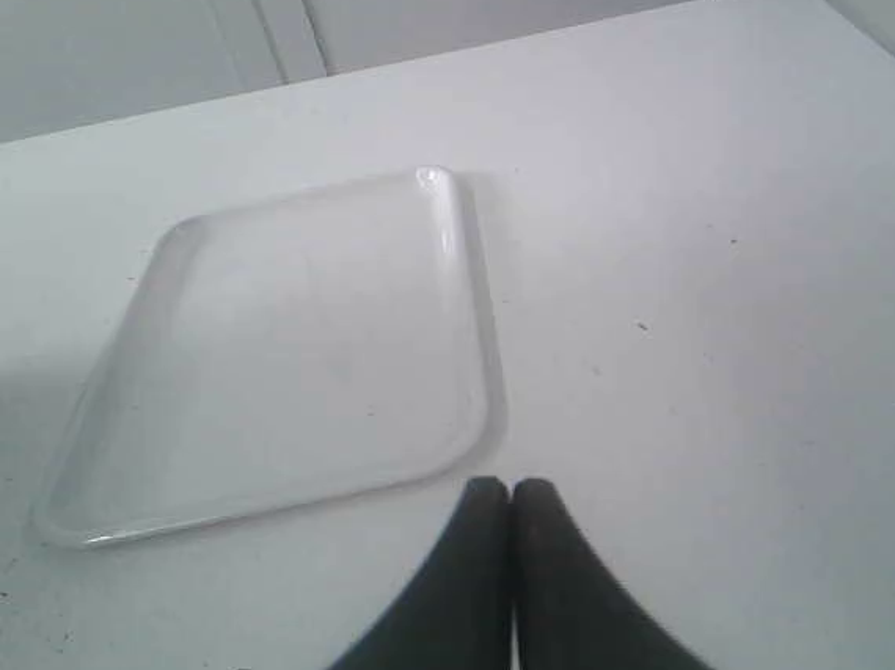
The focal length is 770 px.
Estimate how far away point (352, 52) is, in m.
0.62
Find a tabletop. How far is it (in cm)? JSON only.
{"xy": [787, 382], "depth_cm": 30.9}
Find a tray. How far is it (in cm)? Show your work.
Location: (284, 349)
Edge pixels: (81, 397), (491, 310)
Size in the image = √((491 − 81)² + (397 − 310)²) = 419 px
True size ≈ 20.3 cm
Distance = focal length × true size / size in the image = 770 × 20.3 / 419 = 37.3 cm
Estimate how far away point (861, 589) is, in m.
0.24
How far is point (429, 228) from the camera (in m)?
0.44
